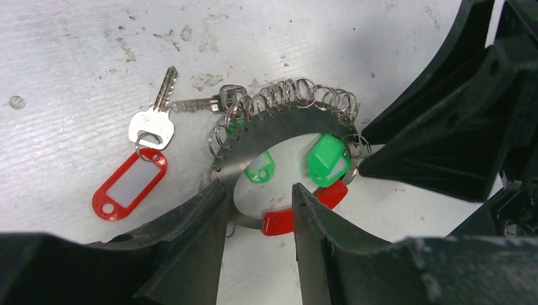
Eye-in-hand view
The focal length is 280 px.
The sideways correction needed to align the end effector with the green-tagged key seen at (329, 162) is 5.2 centimetres to the right.
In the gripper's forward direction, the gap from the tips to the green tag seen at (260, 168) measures 3.6 centimetres.
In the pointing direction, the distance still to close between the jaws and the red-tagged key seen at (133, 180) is 0.9 centimetres.
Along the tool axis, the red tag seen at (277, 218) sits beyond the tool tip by 1.0 centimetres.
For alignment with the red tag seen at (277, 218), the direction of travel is right.
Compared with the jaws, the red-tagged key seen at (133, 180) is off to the left.
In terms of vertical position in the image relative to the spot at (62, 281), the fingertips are further up.
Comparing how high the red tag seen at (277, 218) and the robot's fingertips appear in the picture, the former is lower.
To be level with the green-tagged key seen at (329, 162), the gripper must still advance 4.9 centimetres.
